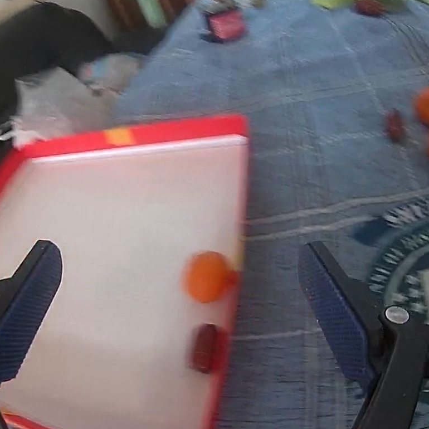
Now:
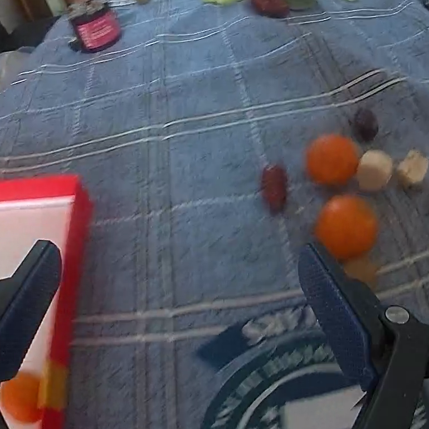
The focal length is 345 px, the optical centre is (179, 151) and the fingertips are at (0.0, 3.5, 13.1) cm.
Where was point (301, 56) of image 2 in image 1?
[401, 43]
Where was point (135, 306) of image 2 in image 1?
[296, 207]
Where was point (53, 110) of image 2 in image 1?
[197, 82]
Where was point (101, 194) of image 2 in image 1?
[255, 136]
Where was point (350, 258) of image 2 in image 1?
out of view
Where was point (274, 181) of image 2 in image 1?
[393, 122]
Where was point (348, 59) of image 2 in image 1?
out of view
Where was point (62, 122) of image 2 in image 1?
[207, 91]
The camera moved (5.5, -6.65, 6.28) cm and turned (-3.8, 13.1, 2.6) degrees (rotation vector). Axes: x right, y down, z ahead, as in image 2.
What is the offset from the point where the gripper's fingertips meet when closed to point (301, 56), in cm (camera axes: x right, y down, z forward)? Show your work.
Same point in image 1: (401, 43)
Lens distortion: too large to triangulate
Depth ≈ 28.9 cm
Right of the camera ≈ 11.0 cm
Down from the camera ≈ -8.6 cm
Offset = (right, down, depth) - fingertips = (11.0, -8.6, 28.9) - (0.0, 3.5, 13.1) = (11.0, -12.1, 15.8) cm
Between the fingers? no
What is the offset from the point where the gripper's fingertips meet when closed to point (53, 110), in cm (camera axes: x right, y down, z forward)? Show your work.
Same point in image 1: (197, 82)
Lens distortion: too large to triangulate
Depth ≈ 33.4 cm
Right of the camera ≈ -12.9 cm
Down from the camera ≈ -4.2 cm
Offset = (right, down, depth) - fingertips = (-12.9, -4.2, 33.4) - (0.0, 3.5, 13.1) = (-12.9, -7.7, 20.3) cm
Between the fingers? no
